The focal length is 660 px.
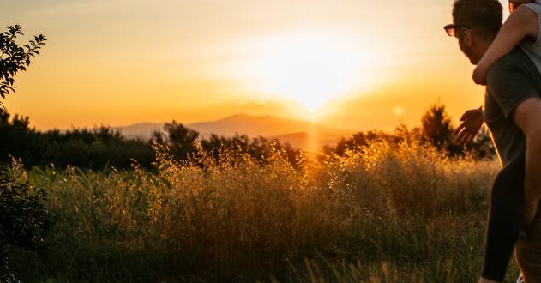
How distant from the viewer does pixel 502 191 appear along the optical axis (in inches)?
101

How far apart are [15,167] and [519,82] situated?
27.6 feet

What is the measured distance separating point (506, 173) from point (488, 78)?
1.29ft

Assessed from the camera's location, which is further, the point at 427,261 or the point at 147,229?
the point at 147,229

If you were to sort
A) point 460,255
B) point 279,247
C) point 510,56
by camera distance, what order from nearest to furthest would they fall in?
1. point 510,56
2. point 460,255
3. point 279,247

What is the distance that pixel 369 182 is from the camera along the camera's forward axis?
1012 cm

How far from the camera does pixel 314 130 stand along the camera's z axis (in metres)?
21.3

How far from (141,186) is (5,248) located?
432 cm

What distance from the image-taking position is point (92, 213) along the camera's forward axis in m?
8.85

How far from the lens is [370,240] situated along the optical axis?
7.26 m

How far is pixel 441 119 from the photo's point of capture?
22847 millimetres

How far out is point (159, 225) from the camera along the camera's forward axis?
313 inches

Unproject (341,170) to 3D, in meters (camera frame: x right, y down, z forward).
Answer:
(1.10, 0.44, 10.05)

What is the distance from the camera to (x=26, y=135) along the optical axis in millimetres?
20774

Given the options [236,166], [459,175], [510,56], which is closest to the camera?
[510,56]

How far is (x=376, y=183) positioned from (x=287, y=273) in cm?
364

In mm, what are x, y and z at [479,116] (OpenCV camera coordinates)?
(1109, -135, 3384)

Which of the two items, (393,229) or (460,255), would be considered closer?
(460,255)

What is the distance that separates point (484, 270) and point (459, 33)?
1077 millimetres

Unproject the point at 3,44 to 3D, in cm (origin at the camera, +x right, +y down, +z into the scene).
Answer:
(-206, -76, 547)

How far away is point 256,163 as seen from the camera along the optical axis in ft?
28.3

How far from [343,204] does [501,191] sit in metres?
5.74

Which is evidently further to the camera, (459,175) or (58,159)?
(58,159)
